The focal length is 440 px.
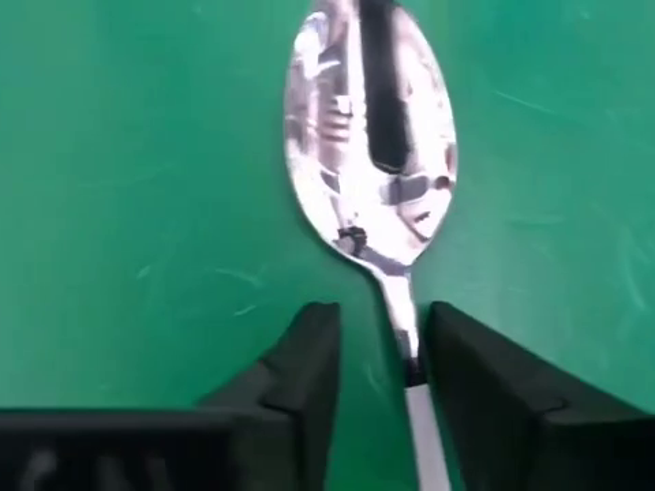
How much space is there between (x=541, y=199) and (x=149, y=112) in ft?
0.306

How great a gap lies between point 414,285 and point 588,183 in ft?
0.163

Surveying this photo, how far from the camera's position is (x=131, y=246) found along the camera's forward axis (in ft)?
0.321

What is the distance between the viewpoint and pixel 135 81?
0.105 m

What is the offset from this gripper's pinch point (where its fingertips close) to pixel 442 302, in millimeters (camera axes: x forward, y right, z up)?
(-10, 11, 7)

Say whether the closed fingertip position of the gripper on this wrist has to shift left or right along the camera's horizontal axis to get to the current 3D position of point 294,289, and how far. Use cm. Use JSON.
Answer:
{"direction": "left", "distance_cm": 2.2}

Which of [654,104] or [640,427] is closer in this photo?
[640,427]

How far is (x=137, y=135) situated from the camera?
4.03 inches

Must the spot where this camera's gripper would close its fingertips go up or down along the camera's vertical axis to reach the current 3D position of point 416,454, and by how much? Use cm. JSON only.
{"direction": "down", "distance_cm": 2.4}

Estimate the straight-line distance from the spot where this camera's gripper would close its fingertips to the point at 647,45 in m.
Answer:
0.097

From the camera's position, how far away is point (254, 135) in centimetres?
10.2

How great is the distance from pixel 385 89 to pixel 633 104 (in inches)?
2.65

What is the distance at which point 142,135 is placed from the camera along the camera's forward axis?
0.336ft

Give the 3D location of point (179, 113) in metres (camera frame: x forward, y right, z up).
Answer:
(0.103, -0.034, 0.030)

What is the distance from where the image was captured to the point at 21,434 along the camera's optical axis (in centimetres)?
3.6

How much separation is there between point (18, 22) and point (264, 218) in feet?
0.247

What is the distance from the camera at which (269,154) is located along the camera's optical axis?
0.101 m

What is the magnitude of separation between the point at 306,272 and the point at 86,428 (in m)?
0.064

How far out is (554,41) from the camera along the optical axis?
11.0 centimetres

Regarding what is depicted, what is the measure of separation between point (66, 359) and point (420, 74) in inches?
3.71

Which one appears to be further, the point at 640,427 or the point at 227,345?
the point at 227,345

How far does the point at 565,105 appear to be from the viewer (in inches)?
4.18

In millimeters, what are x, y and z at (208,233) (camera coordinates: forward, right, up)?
(98, -26, 2)

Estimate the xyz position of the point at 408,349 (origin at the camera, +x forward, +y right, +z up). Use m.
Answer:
(0.092, 0.017, -0.022)
